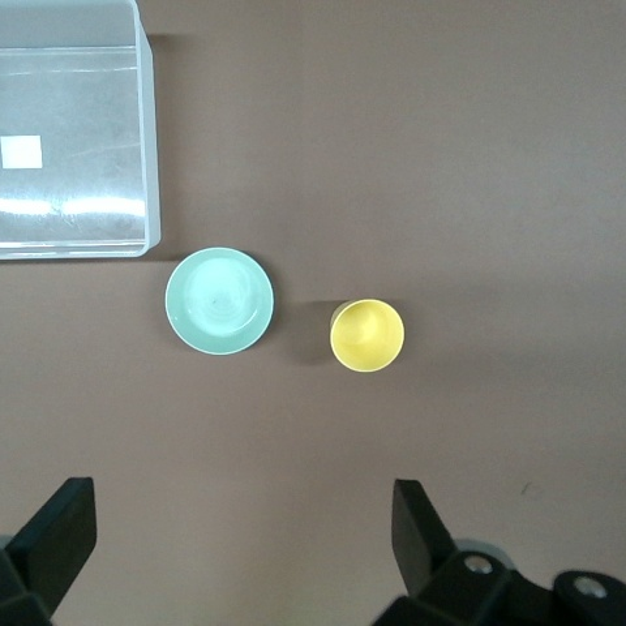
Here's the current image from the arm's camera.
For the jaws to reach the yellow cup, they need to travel 116 mm right, 15 mm up and 434 mm forward.
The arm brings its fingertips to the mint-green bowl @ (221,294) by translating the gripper 55 mm left, 53 mm up and 438 mm forward.
